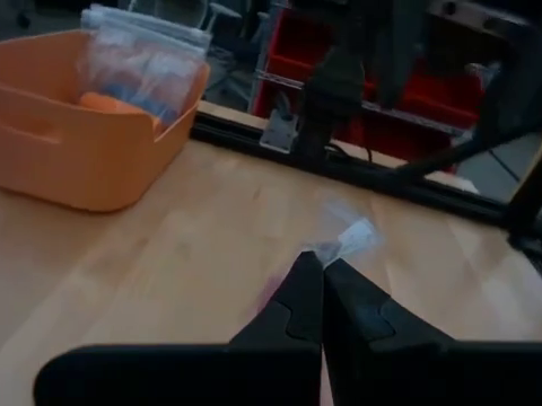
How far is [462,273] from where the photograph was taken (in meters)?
0.46

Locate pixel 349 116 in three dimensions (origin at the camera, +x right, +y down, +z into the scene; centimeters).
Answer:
(11.5, -12.7, 53.3)

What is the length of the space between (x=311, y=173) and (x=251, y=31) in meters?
2.73

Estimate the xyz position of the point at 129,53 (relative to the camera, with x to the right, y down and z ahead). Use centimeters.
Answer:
(-19.5, -20.6, 51.1)

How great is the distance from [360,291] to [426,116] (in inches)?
80.55

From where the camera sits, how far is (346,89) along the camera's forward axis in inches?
19.86

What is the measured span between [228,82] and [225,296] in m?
3.12

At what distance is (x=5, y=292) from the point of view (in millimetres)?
285

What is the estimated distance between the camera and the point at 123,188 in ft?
1.23

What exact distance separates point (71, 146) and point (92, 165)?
0.93 inches

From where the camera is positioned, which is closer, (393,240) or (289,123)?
(393,240)

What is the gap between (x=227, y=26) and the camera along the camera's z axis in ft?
9.31

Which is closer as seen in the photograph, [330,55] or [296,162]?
[330,55]

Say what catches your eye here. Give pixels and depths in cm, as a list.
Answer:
- bin (80,130): 31.6 cm

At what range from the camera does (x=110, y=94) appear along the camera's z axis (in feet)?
1.68

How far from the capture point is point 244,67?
119.55 inches

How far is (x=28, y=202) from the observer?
1.228 ft

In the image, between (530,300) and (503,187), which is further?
(503,187)
